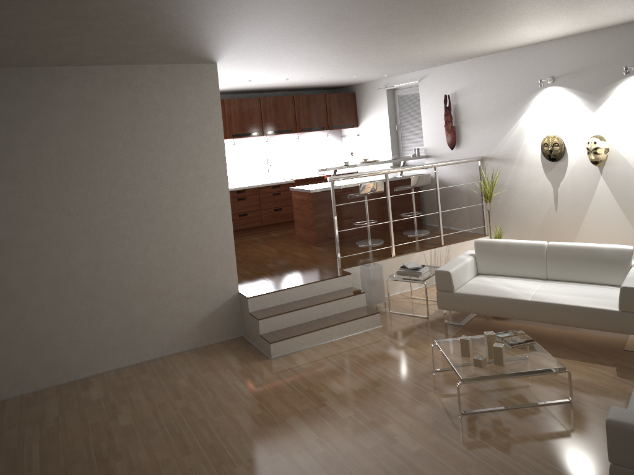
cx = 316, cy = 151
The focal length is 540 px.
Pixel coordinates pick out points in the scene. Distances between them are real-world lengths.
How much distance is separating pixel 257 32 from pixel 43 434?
3.34m

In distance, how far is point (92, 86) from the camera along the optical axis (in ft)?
16.2

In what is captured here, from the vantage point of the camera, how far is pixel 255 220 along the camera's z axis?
8.82 meters

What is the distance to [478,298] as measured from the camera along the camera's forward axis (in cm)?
502

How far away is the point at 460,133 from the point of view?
748 cm

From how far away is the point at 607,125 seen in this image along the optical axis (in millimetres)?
5572

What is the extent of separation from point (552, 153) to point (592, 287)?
174 centimetres

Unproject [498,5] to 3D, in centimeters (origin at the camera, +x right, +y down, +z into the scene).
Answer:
(129, -104, 387)

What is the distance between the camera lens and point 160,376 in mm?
4766

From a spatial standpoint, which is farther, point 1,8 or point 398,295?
point 398,295

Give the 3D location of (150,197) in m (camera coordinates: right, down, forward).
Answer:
(-1.59, 0.45, 5.17)

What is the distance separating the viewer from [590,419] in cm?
351

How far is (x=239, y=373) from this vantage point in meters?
4.67

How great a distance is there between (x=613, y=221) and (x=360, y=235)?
10.8ft

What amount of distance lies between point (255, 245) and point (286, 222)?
1.26m

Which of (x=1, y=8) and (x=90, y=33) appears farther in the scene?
(x=90, y=33)

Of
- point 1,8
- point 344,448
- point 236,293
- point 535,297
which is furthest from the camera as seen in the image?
point 236,293

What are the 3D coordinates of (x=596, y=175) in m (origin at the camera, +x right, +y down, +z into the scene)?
(2.96, 0.27, 5.74)

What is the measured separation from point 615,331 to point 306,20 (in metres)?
3.46

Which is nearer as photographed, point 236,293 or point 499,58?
point 236,293

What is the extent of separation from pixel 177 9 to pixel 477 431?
3.23 m

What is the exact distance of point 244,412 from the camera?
4006 millimetres

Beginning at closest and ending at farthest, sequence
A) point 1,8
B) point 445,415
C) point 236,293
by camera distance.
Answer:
point 1,8 → point 445,415 → point 236,293
